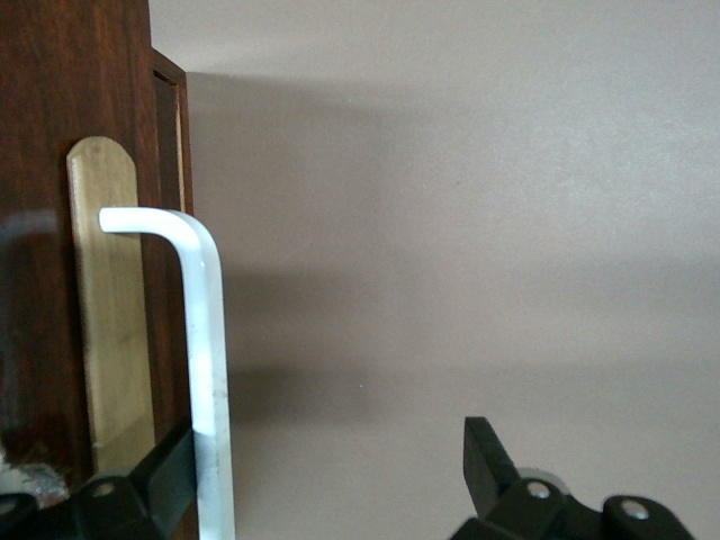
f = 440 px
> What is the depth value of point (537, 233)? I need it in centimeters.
26.6cm
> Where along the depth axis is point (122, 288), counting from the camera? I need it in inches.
5.5in
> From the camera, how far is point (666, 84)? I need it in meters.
0.250m
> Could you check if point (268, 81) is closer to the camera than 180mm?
No
